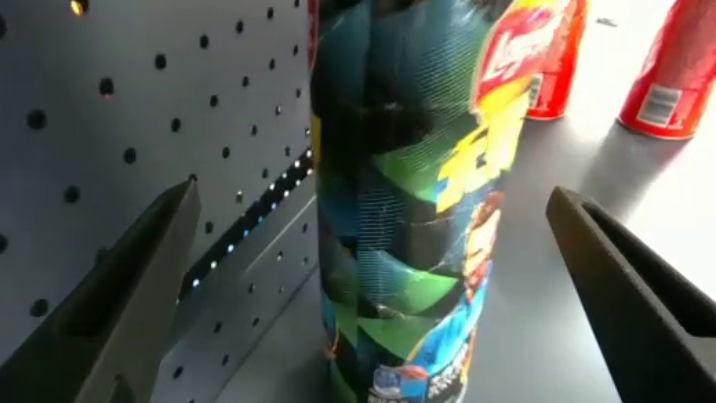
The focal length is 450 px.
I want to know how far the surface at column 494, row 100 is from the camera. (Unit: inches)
4.4
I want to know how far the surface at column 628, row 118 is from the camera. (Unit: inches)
17.0
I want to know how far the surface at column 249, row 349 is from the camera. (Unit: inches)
8.2
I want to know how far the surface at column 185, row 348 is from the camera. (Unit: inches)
6.5
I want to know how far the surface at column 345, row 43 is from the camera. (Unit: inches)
4.1
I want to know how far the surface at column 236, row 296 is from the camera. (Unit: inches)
7.6
